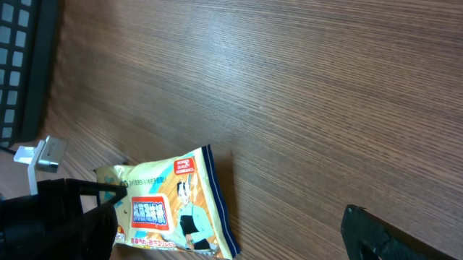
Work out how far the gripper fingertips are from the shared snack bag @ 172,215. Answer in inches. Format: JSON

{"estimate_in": 9.1}

